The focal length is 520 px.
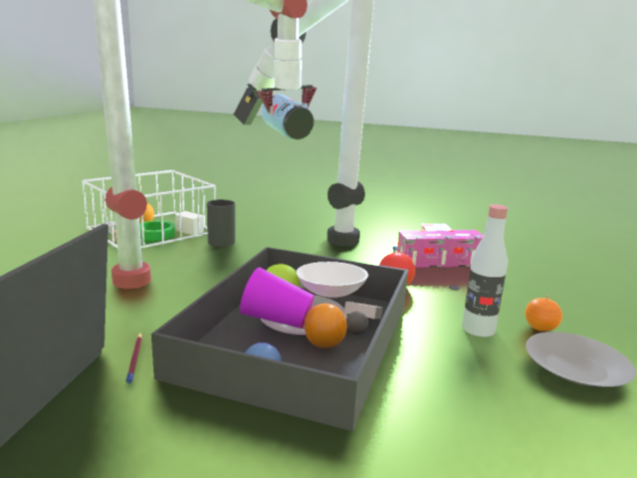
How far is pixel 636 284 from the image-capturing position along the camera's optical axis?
118.7 centimetres

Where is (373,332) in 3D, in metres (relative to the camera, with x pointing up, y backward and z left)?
(-0.164, -0.909, -0.097)

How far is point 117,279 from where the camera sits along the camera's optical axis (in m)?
1.02

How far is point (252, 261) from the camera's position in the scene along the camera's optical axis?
1014 millimetres

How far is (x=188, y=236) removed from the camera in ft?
4.37

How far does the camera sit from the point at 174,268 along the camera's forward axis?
1146mm

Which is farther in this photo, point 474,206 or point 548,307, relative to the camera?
point 474,206

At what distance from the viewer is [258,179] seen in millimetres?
2029

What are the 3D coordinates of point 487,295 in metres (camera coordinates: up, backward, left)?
(-0.097, -0.893, -0.292)

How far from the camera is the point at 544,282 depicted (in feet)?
3.84

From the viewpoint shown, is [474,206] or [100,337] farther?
[474,206]

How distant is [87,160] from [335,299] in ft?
5.38

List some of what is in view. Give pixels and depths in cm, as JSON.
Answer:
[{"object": "bottle", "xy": [487, 277], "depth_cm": 88.4}, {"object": "pencil", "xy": [133, 359], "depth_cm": 78.0}, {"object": "ball", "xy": [356, 323], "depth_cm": 87.7}, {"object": "jar", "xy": [289, 118], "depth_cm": 116.1}]

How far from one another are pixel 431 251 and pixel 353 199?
0.24m

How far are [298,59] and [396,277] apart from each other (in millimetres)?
537

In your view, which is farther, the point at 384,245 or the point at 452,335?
the point at 384,245

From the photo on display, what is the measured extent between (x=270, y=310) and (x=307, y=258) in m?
0.25

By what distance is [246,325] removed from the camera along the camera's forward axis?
0.91m
